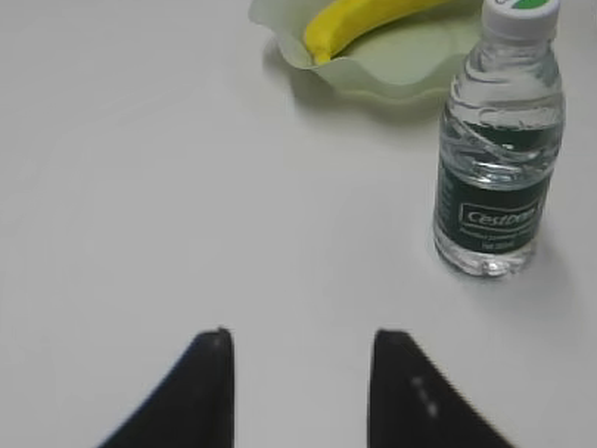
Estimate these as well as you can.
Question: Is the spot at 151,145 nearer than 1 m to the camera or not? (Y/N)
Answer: Y

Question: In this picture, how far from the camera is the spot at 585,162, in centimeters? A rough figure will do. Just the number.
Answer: 47

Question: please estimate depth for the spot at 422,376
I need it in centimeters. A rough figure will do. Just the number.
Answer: 10

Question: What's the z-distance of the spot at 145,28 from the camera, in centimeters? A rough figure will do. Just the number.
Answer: 61

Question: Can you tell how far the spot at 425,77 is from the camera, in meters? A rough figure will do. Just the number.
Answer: 0.47

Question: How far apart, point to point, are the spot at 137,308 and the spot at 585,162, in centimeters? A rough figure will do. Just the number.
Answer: 29

